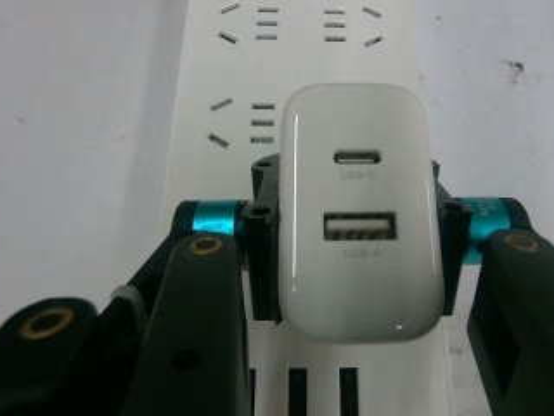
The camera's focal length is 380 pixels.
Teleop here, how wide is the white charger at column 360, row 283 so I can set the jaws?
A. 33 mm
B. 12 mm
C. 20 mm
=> A
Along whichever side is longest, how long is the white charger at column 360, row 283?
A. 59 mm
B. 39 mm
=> A
